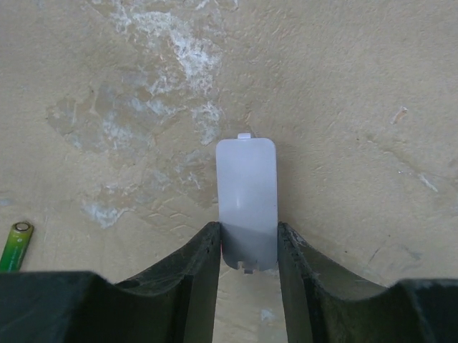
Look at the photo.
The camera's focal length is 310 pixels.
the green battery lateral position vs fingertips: Left: 0.134 meters.
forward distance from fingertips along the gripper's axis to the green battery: 0.017 meters.
